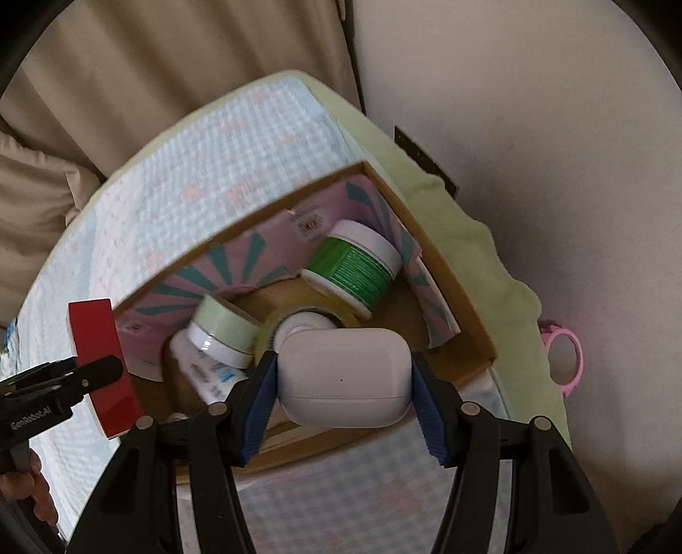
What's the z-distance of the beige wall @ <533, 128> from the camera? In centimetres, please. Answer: 21.9cm
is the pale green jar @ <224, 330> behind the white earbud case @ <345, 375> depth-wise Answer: yep
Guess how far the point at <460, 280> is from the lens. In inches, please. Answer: 9.9in
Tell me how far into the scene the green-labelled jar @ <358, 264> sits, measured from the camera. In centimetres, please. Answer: 19.0cm
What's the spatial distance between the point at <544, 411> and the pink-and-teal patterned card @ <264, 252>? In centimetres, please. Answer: 32.6cm
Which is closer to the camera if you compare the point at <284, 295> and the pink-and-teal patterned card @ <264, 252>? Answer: the pink-and-teal patterned card @ <264, 252>
